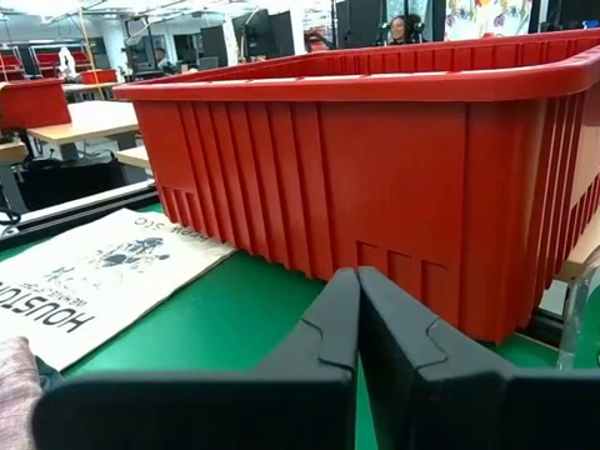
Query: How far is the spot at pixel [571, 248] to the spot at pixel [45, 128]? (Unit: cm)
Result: 230.0
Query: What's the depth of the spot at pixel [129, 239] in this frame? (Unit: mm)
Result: 632
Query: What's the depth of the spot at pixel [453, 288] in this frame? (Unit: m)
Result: 0.317
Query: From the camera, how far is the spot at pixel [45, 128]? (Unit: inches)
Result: 80.6
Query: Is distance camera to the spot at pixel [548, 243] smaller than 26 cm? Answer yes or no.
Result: no
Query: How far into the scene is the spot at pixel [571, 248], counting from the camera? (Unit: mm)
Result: 405
